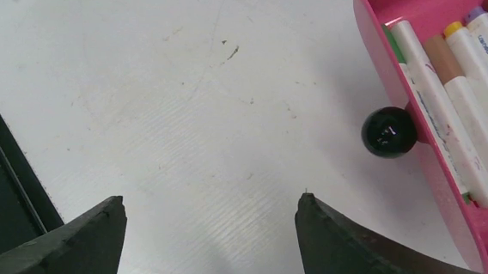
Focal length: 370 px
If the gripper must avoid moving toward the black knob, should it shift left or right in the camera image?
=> left
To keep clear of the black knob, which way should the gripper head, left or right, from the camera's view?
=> left
